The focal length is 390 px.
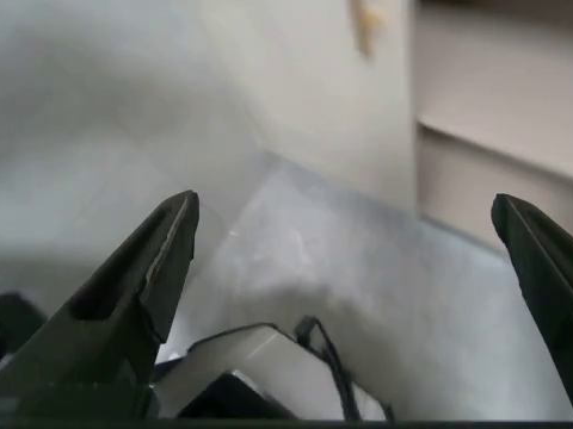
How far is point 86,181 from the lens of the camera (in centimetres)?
68.2

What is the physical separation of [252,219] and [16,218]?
53.6 centimetres

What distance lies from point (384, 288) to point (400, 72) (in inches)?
23.11

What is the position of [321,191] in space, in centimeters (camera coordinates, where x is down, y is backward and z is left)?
(-6.1, -102.9, -9.6)

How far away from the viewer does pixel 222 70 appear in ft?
2.429

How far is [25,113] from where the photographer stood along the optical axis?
0.568 meters

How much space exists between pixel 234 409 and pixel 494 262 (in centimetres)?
59.2

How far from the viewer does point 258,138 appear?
0.885m

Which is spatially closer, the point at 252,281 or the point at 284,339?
the point at 284,339

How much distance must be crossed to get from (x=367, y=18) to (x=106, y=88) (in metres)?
0.433

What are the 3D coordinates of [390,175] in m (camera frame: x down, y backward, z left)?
(-0.060, -0.596, -0.163)

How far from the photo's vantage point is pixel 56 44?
55.5 centimetres

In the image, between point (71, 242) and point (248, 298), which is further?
point (248, 298)

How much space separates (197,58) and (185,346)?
714 millimetres

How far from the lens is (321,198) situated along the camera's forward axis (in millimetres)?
1026

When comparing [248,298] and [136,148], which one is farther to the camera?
[248,298]

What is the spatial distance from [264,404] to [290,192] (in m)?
0.573

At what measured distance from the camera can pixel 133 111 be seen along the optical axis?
2.217 feet

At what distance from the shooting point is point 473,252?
0.828 metres

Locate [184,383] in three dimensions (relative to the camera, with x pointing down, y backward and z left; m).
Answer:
(0.284, -0.676, 0.169)

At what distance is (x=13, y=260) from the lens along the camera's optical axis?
666 millimetres
